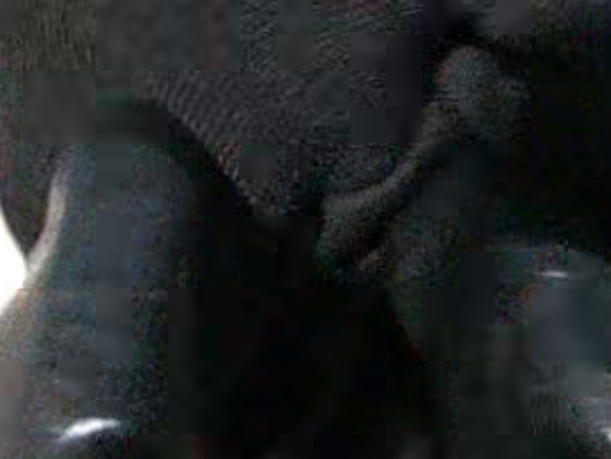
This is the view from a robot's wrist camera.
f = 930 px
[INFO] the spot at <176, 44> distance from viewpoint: 8.5 centimetres
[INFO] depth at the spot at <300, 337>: 9.6 centimetres
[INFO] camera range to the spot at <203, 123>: 8.7 centimetres
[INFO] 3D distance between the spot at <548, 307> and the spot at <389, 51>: 2.7 centimetres
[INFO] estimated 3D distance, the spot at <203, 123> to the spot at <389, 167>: 1.8 centimetres
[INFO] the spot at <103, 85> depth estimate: 9.0 centimetres
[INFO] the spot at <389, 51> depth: 8.0 centimetres
